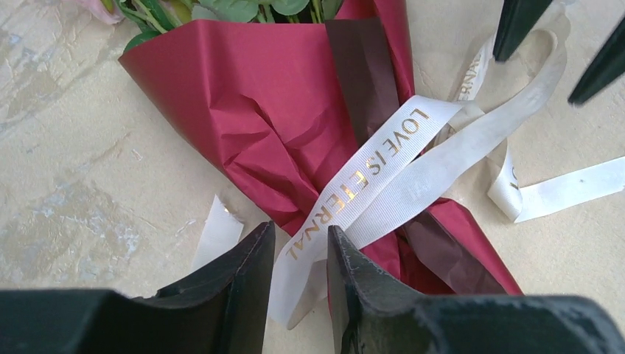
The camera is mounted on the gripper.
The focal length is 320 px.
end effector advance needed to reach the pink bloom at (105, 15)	0.163 m.
